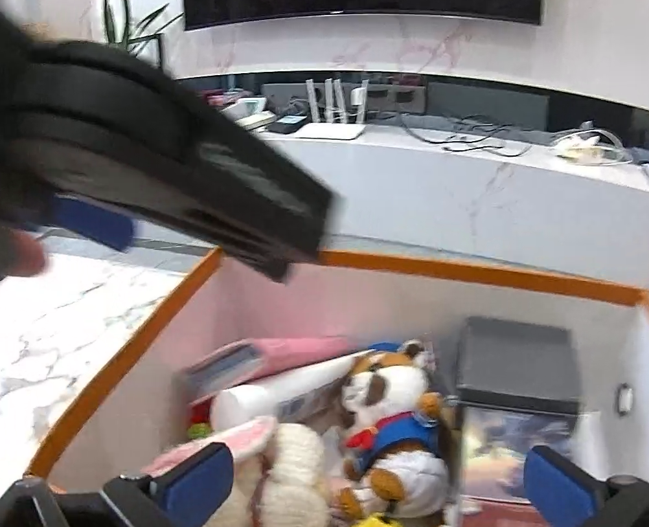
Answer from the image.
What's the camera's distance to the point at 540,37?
1.24 m
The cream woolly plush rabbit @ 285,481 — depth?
0.22 m
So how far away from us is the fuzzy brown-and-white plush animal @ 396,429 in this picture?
0.26 m
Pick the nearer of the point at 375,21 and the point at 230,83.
the point at 375,21
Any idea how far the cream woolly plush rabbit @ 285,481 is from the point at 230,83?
1.77 m
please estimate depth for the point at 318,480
0.23 m
